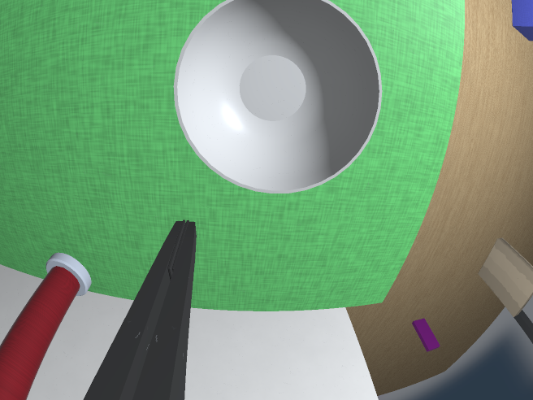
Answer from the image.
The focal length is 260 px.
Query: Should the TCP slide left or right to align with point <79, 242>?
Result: The answer is left.
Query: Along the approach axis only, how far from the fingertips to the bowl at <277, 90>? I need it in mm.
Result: Around 159 mm forward.
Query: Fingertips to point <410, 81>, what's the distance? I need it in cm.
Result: 30.4 cm away.
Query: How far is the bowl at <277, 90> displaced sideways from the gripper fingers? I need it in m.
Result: 0.069 m right, roughly.
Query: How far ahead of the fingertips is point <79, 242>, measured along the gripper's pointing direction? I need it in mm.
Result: About 149 mm.
